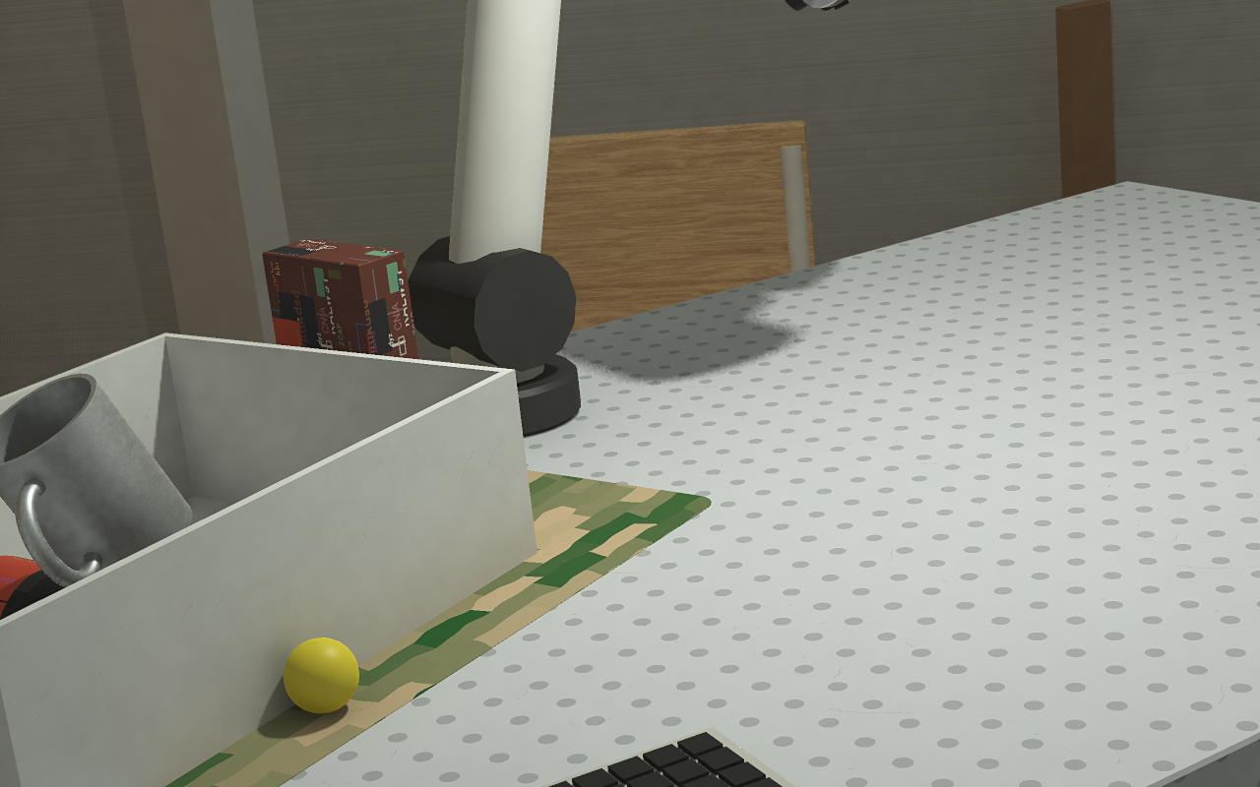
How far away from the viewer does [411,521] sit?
1160mm

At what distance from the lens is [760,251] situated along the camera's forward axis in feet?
9.101

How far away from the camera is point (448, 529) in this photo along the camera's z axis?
1188 mm

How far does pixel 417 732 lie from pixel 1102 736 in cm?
34.3

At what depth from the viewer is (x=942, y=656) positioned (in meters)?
1.071

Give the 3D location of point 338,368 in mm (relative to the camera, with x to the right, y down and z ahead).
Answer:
(-187, -16, 1302)

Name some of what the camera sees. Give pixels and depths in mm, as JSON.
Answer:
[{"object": "ball", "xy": [321, 675], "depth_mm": 1057}]

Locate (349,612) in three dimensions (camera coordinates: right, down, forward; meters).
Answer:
(-0.155, 0.121, 1.122)

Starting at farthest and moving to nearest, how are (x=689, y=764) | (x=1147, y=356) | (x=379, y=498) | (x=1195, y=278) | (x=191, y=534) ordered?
(x=1195, y=278), (x=1147, y=356), (x=379, y=498), (x=191, y=534), (x=689, y=764)

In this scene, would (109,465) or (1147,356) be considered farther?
(1147,356)

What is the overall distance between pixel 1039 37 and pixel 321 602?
3262 millimetres

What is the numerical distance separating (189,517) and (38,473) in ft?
0.300

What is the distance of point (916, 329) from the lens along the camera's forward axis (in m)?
1.644

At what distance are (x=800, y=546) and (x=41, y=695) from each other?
0.477 m

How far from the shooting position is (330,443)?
132.7cm

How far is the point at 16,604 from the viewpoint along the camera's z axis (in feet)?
3.558

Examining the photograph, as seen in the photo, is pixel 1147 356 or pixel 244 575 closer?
pixel 244 575

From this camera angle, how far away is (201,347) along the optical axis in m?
1.368
